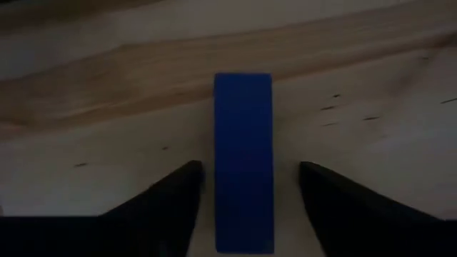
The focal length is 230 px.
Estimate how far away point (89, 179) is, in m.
0.109
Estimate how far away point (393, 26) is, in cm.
11.0
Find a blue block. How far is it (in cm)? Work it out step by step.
Location: (243, 160)
Endpoints: (215, 163), (273, 163)
Size in pixels = 273 − 215 = 58 px
Real size ≈ 2.2 cm
Distance = focal length × real size ÷ size in pixels = 230 × 2.2 ÷ 58 = 8.7 cm
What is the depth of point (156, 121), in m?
0.110
